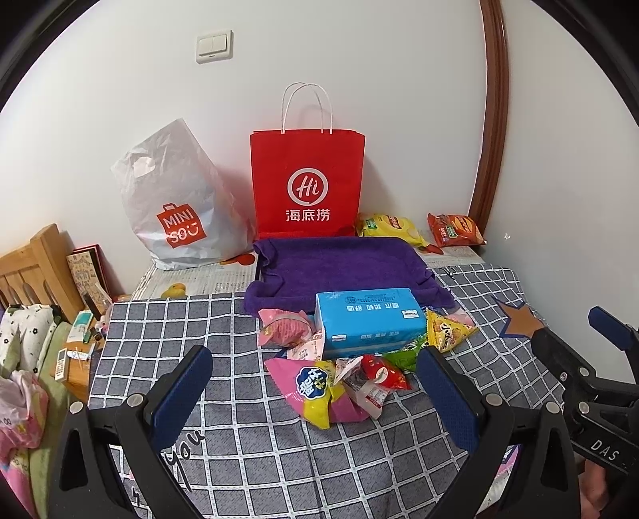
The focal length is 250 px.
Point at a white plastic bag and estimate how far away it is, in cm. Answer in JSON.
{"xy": [180, 209], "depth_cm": 42.0}
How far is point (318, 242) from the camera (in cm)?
55.6
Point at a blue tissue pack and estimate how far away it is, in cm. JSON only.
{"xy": [360, 321], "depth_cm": 32.5}
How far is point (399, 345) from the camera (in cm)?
34.4
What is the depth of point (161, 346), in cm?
33.2
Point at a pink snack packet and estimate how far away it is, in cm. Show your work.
Position in the image: (284, 328)
Endpoints: (262, 327), (312, 327)
Size in the image = 312 - 262 = 50 px
Physical size ≈ 7.0 cm
Depth = focal length * physical size / size in the image = 250 * 7.0 / 50 = 35.0 cm
